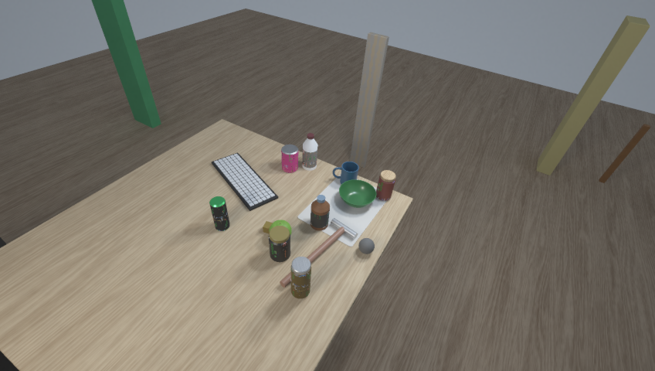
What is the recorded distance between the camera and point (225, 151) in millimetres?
1579

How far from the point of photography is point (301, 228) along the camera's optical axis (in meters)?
1.255

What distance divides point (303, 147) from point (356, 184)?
0.279 meters

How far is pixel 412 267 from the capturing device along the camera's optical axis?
2241 mm

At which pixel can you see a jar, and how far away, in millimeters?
(279, 243), 1069 millimeters

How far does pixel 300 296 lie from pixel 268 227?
11.63 inches

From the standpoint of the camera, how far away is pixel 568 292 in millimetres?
2180

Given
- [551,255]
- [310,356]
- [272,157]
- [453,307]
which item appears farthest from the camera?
[551,255]

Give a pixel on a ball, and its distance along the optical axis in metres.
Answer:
[366,246], 1.150 metres

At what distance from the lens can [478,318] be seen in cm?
199.9

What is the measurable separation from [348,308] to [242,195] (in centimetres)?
61.6

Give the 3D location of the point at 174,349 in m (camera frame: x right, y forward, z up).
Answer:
(-0.415, 0.904, -0.447)

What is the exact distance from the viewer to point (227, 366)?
88.2 cm

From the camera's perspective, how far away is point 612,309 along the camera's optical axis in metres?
2.108

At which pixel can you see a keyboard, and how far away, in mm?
(244, 181), 1405 mm

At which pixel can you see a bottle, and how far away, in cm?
[320,213], 118.7 cm

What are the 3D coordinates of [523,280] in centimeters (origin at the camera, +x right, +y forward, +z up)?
(131.2, 222.8, -63.4)

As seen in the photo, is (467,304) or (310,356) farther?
(467,304)

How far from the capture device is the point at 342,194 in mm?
1374

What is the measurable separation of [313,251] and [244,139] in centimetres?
78.0

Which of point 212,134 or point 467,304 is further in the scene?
point 467,304
